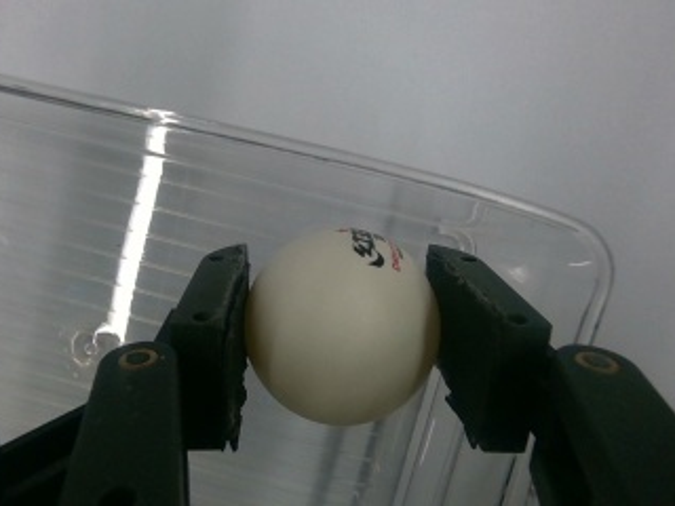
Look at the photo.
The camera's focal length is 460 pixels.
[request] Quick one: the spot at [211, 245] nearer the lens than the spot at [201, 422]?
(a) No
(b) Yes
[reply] a
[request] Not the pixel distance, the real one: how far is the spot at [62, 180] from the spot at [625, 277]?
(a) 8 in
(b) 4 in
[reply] a
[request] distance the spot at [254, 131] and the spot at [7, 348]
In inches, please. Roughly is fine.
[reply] 5 in.
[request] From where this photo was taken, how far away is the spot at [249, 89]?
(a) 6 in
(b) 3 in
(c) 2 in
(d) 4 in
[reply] a
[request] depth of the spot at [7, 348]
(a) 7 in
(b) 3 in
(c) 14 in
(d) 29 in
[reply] a
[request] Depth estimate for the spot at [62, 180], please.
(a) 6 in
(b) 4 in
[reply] a
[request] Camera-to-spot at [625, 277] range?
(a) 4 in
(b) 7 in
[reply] b
